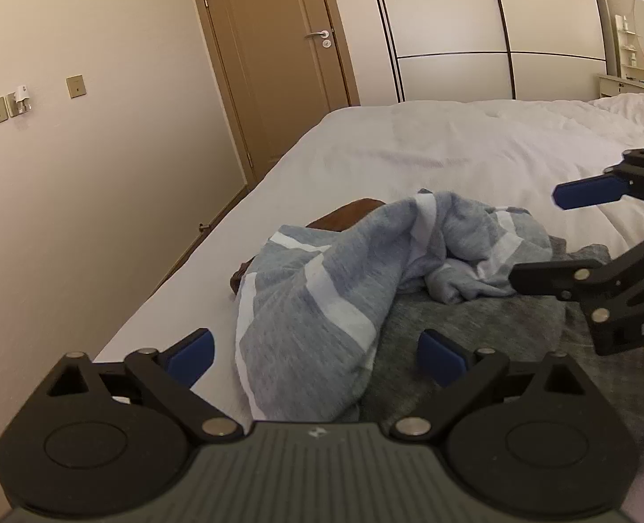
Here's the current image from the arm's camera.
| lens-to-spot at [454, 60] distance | 1.59 m |
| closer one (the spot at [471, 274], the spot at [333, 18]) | The spot at [471, 274] |
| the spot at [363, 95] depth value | 1.80 m |
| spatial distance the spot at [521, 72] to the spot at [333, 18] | 1.20 m |
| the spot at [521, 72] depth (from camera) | 1.53 m |
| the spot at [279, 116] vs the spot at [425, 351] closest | The spot at [425, 351] |
